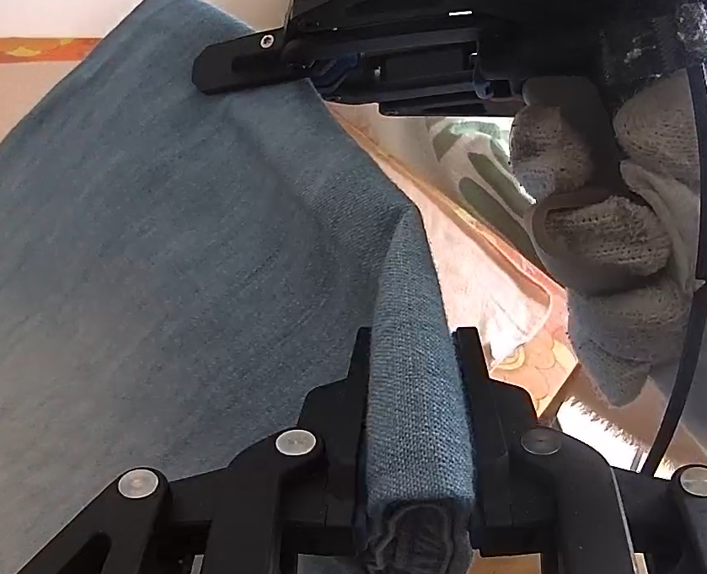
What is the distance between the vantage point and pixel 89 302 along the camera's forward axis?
17.4 cm

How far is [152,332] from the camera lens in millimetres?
170

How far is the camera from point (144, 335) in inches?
6.68

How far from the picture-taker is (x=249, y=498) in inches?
2.71

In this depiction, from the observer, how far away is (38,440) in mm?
162

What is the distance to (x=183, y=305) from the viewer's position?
0.563 ft

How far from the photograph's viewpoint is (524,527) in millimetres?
67

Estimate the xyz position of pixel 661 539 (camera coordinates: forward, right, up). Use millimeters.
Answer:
(61, 44, -40)

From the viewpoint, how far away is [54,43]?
43.5cm

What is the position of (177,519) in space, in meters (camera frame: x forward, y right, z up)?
(0.069, -0.027, -0.035)

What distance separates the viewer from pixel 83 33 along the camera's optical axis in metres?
0.48
